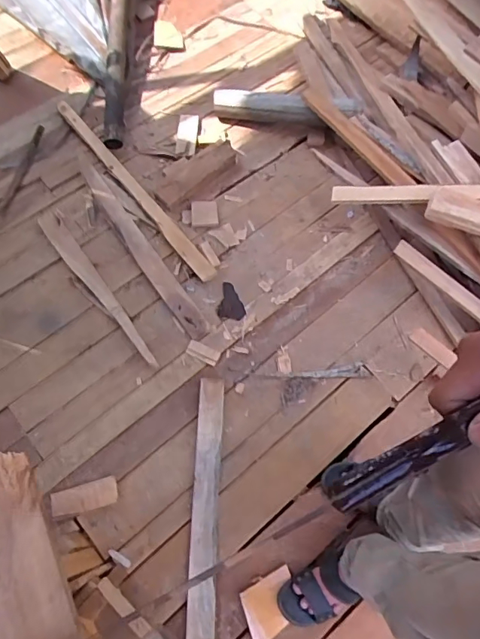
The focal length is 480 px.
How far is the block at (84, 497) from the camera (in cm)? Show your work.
Endpoints: (50, 508), (117, 488)
Actual size ≈ 16.0 cm
Size in the image = √((117 - 50)² + (508 - 488)²) = 70 px
Depth = focal length · actual size / size in the image = 480 · 16.0 / 70 = 109.7 cm
